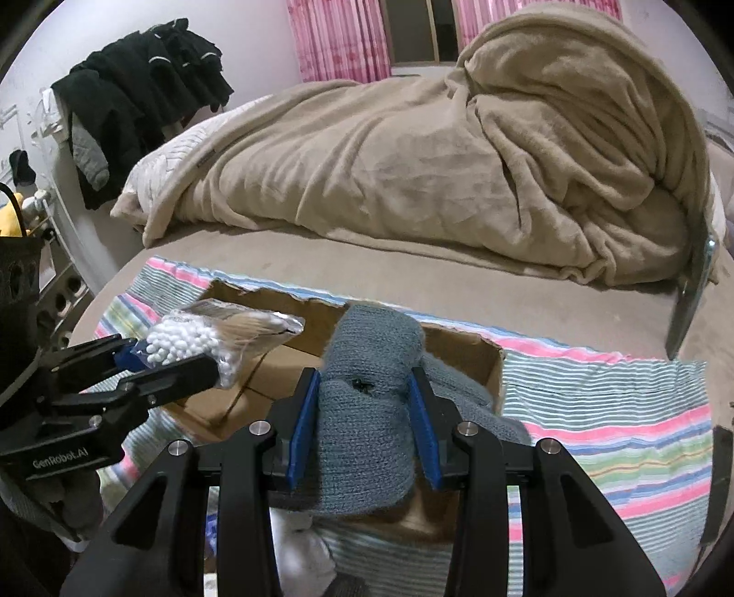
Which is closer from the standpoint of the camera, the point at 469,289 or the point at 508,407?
the point at 508,407

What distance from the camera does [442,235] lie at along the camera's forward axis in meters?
0.36

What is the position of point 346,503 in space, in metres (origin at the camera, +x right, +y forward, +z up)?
(-0.006, 0.083, -0.073)

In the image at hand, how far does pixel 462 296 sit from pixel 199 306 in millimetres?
277

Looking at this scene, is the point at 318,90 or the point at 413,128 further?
the point at 318,90

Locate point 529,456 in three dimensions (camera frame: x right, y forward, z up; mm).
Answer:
(50, 65, -47)

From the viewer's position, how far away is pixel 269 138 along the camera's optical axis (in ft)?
1.49

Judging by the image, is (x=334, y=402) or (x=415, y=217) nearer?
(x=334, y=402)

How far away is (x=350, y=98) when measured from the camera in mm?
493

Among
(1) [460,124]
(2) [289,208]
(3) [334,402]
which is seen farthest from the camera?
(2) [289,208]

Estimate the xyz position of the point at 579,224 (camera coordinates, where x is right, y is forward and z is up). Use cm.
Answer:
(28.2, 27.8, 10.0)

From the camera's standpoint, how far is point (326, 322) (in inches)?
8.26

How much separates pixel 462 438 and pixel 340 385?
0.06 m

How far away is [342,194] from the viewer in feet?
1.25

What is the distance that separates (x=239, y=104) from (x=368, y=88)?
2040 mm

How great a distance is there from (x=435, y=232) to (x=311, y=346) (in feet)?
0.75

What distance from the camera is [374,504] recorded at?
0.277 ft

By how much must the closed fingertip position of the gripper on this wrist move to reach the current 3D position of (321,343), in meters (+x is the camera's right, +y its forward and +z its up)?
(-0.035, 0.101, 0.002)

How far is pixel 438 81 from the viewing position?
45.0 cm

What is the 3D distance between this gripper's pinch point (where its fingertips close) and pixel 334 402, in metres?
0.03

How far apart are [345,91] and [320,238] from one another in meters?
0.40

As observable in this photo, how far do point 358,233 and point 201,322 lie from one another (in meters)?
0.31

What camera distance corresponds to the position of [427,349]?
0.18 metres

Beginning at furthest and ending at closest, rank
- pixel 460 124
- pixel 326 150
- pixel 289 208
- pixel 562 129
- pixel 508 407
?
pixel 289 208, pixel 326 150, pixel 460 124, pixel 562 129, pixel 508 407

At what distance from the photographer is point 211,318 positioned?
0.15m

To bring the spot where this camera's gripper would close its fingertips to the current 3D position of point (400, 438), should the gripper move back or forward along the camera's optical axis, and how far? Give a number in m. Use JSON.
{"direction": "back", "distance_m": 0.028}

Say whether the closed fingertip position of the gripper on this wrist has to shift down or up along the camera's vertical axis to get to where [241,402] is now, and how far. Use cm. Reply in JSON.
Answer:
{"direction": "down", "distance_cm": 5.4}
